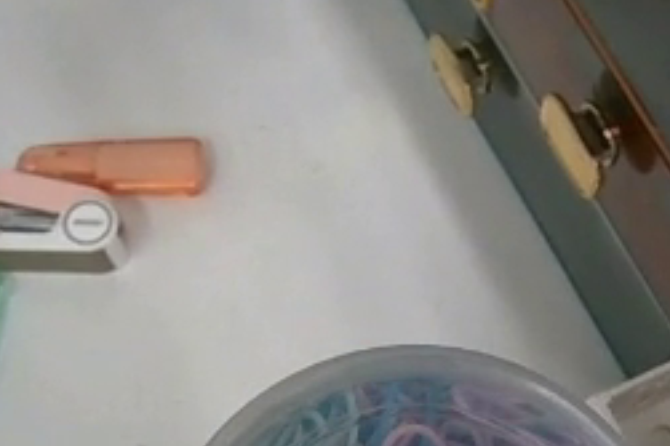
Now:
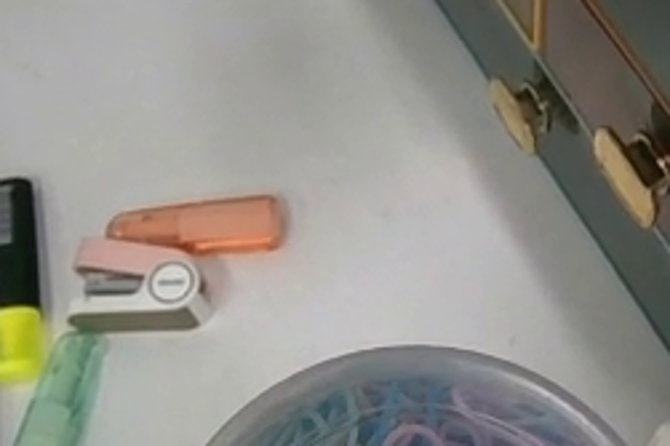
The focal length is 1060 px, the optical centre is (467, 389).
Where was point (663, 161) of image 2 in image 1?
[610, 132]
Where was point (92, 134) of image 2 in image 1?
[3, 60]
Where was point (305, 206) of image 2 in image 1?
[232, 152]
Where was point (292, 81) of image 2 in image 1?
[221, 20]
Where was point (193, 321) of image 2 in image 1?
[109, 265]
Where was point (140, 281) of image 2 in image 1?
[53, 220]
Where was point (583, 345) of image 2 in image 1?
[509, 311]
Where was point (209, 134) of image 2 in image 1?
[131, 69]
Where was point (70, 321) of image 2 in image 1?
out of view
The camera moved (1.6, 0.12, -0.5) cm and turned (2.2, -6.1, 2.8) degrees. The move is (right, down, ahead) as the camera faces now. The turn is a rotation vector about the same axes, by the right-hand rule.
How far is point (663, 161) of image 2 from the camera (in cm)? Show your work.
In image 1: (610, 132)
Lens distortion: small
Corrected for the turn = (610, 132) rotated by (-2.2, 6.1, -2.8) degrees = (713, 161)
Parallax in x = 713 - 663 = 50 px
Pixels from centre = 713 - 467 = 246 px
Depth = (focal length · move right - pixels from centre · move ahead) / parallax = (1060 · 1.6 - 246 · (-0.5)) / 50 = (1696 - (-123)) / 50 = 1819 / 50 = 36.4 cm
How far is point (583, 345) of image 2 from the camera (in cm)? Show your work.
In image 1: (509, 311)
Lens distortion: small
Corrected for the turn = (509, 311) rotated by (-2.2, 6.1, -2.8) degrees = (620, 347)
Parallax in x = 620 - 583 = 37 px
Pixels from centre = 620 - 467 = 153 px
Depth = (focal length · move right - pixels from centre · move ahead) / parallax = (1060 · 1.6 - 153 · (-0.5)) / 37 = (1696 - (-76.5)) / 37 = 1772.5 / 37 = 47.9 cm
